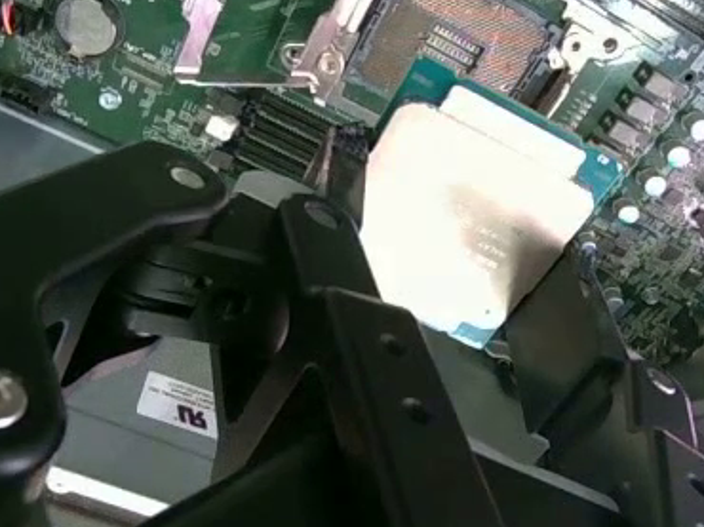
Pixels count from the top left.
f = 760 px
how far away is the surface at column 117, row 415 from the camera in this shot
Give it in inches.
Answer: 7.9 inches
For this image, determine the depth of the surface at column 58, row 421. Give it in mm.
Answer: 67 millimetres
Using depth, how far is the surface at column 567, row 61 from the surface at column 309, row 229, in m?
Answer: 0.174 metres
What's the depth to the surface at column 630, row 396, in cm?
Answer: 11.5 centimetres
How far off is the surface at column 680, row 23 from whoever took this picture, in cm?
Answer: 24.8 centimetres
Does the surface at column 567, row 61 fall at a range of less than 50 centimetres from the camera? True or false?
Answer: True
